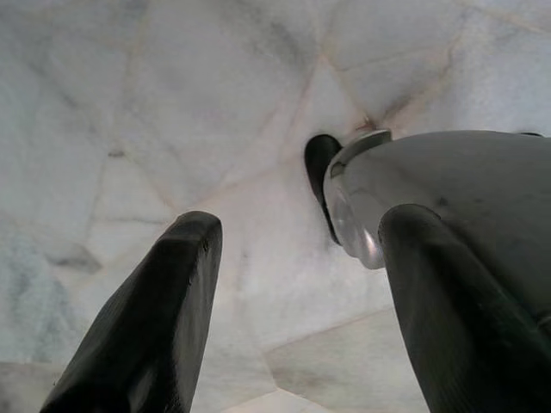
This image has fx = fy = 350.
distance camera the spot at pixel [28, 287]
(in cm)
70.9 cm
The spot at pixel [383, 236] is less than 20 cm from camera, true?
Yes
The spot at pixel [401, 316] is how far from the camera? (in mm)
89 mm
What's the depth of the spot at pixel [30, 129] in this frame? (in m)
0.628 m
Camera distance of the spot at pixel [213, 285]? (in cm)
9.3 cm
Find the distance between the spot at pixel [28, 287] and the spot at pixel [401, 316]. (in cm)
83.8 cm
